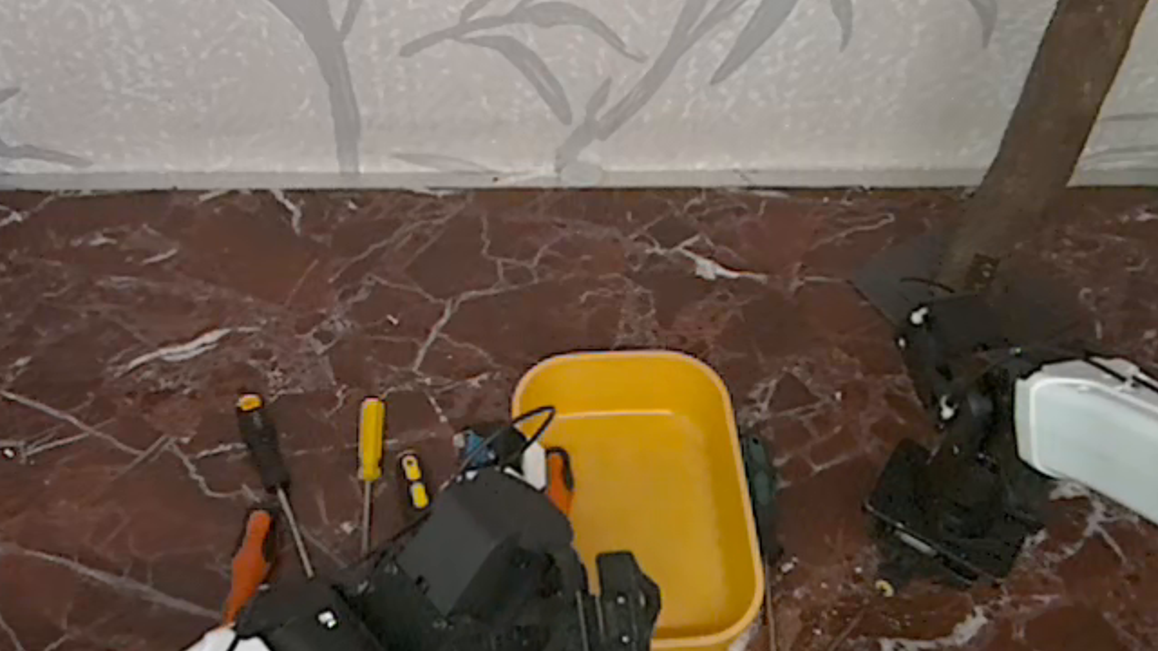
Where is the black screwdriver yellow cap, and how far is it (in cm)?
(252, 416), 104.7 cm
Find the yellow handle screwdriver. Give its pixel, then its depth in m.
(371, 424), 1.048 m
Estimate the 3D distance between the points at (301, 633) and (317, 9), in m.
0.67
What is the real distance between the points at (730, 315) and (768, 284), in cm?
5.0
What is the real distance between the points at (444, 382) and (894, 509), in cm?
37.7
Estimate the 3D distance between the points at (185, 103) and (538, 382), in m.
0.44
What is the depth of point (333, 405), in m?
1.07
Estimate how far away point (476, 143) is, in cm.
123.9
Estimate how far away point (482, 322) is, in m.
1.14
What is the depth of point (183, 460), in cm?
104.2
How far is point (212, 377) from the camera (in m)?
1.09
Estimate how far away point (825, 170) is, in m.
1.27
